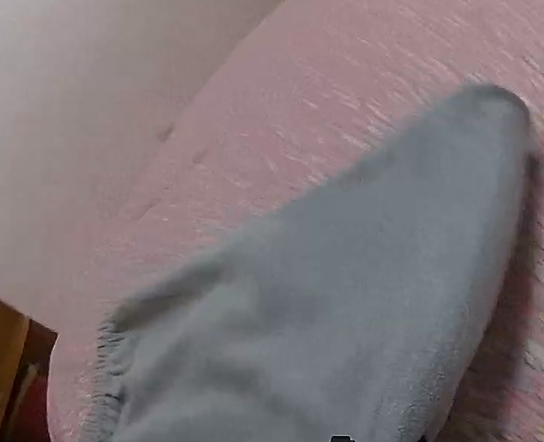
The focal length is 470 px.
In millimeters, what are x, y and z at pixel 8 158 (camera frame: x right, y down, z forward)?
(-963, -278, 1502)

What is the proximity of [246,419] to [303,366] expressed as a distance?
42mm

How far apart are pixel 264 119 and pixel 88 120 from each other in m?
1.49

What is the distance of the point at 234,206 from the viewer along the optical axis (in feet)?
1.14

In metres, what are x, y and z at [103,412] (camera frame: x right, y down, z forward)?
(-0.138, 0.138, 0.327)

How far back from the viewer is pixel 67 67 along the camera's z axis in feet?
5.49

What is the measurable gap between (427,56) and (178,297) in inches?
9.04

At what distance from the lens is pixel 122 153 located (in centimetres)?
176.6

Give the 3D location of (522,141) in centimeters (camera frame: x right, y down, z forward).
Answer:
(9.6, -3.6, 16.5)

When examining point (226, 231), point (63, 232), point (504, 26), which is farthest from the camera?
point (63, 232)

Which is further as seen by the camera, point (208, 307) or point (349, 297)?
point (208, 307)

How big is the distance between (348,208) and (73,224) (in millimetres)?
1605

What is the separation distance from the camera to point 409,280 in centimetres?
16.6

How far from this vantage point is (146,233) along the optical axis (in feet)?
1.62

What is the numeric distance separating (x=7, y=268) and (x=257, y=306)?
5.055 ft

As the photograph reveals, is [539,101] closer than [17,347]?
Yes

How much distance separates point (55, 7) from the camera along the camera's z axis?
1.67 m

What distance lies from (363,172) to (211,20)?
2097mm

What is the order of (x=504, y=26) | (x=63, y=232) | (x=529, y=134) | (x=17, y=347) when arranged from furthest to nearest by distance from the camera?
(x=63, y=232)
(x=17, y=347)
(x=504, y=26)
(x=529, y=134)

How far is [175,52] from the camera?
6.380 feet

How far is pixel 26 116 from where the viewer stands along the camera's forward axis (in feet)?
5.11

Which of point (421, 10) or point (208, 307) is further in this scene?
point (421, 10)

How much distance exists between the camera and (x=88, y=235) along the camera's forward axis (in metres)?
1.66
